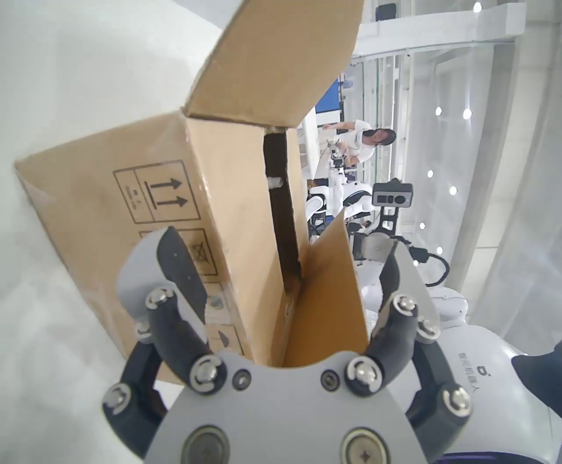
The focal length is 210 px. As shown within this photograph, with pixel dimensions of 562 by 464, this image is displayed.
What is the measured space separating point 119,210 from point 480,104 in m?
5.750

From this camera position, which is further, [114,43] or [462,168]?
[462,168]

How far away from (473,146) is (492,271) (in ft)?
9.184

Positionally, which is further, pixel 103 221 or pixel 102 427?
pixel 102 427

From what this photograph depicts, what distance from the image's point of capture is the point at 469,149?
4.195 m

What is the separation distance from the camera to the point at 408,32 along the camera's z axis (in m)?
3.760

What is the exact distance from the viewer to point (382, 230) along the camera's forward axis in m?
0.406

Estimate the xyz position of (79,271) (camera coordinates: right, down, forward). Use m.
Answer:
(-0.174, 0.033, 0.167)

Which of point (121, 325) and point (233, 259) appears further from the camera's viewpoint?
point (121, 325)

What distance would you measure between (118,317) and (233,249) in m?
0.140

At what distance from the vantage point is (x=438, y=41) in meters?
3.521

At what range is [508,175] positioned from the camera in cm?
367.8

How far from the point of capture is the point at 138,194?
0.412 feet

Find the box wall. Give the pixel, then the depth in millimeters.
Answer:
[110, 210], 135 millimeters

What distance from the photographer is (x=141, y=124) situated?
0.107m

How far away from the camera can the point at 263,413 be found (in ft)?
0.164

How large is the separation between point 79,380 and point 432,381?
269 millimetres

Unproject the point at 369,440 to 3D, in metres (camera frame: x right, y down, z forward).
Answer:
(0.019, 0.048, 0.045)
